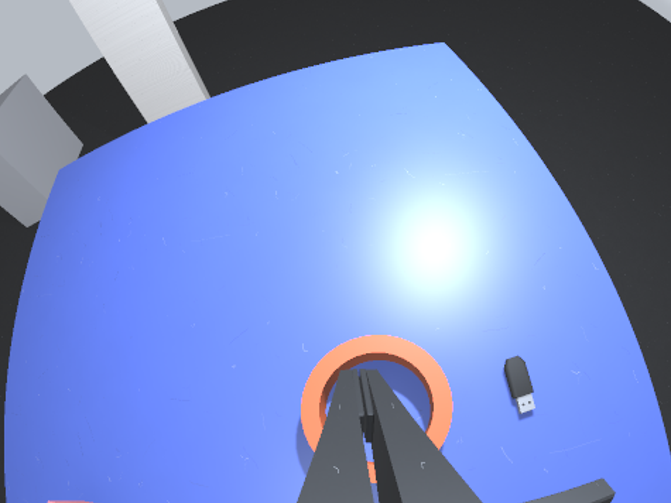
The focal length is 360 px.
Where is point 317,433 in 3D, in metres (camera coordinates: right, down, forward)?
(-0.012, 0.119, 0.213)

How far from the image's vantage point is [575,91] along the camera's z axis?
63.08 inches

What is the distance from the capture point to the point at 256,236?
332 millimetres

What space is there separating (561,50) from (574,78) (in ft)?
1.260

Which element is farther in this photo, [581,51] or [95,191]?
[581,51]

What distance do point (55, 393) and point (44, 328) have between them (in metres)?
0.092

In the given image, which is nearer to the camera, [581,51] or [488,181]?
[488,181]

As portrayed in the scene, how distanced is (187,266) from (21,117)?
7.694 feet

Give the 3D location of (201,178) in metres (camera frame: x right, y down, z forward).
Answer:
(-0.156, -0.086, 0.390)

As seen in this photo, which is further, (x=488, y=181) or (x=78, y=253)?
(x=78, y=253)

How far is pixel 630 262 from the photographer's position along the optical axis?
1070 millimetres

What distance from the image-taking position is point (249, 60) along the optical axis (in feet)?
7.311

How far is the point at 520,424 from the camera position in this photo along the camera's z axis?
8.30 inches

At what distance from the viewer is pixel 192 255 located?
33.5 centimetres

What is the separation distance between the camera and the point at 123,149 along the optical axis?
0.467 m

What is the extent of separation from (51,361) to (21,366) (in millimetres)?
69

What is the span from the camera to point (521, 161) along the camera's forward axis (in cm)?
32.8
